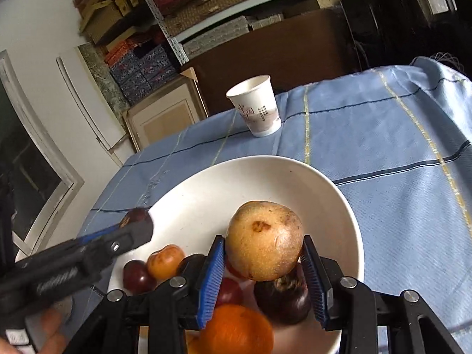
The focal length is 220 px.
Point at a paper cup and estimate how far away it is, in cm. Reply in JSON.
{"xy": [254, 99], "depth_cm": 29.9}
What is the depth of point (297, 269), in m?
0.139
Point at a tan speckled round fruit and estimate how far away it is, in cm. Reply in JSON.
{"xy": [265, 234], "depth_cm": 10.6}
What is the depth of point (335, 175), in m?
0.227
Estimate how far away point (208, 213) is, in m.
0.250
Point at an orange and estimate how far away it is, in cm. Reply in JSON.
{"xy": [238, 338], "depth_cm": 9.6}
